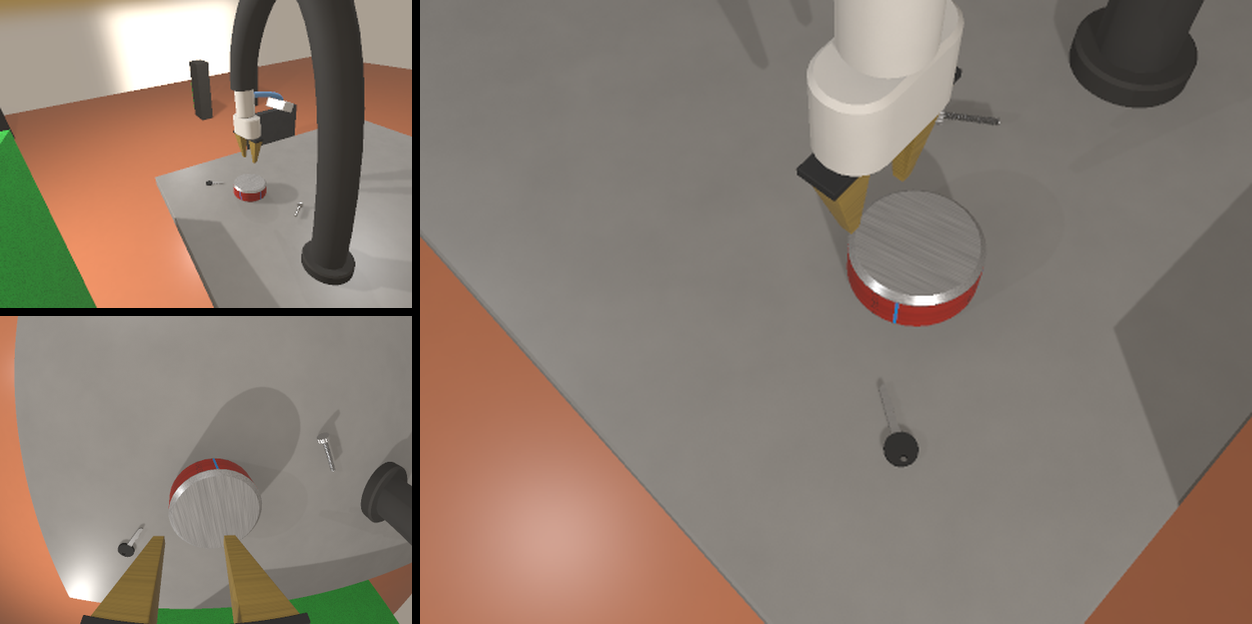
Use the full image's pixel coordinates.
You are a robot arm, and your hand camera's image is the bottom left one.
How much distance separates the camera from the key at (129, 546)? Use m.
roughly 0.234 m
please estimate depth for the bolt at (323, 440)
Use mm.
roughly 199 mm
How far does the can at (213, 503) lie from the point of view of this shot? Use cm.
roughly 18.6 cm
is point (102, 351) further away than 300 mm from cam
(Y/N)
N
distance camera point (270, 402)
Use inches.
roughly 7.6 in
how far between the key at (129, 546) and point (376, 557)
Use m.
roughly 0.442 m
